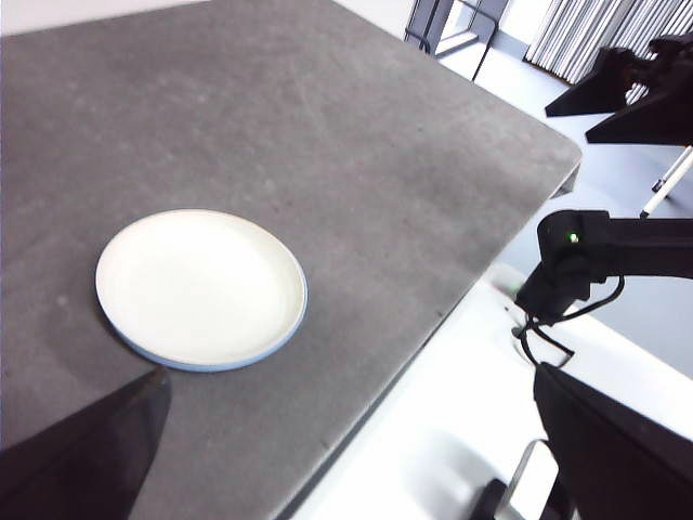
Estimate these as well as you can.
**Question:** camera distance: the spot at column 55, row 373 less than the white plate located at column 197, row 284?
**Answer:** yes

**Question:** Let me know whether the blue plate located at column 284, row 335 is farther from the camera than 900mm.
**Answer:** no

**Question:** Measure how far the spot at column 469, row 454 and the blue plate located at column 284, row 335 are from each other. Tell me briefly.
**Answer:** 218mm or so.

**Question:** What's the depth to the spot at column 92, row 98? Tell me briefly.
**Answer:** Approximately 704mm.

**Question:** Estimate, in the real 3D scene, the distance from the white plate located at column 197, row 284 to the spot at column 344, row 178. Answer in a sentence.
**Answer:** It comes to 293mm.

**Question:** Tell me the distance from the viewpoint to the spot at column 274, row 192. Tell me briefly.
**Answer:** Approximately 669mm.

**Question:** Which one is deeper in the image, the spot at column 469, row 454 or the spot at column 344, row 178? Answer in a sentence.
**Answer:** The spot at column 344, row 178 is the farther one.

